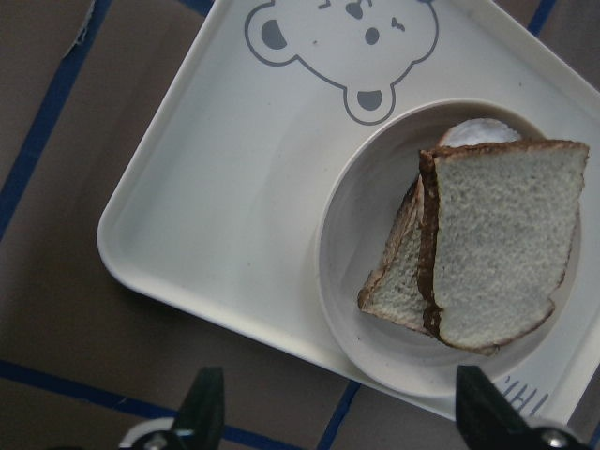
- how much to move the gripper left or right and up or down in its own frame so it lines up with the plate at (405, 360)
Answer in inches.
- 2.4 in right / 2.2 in down
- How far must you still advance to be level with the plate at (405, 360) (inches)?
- ~5.9 in
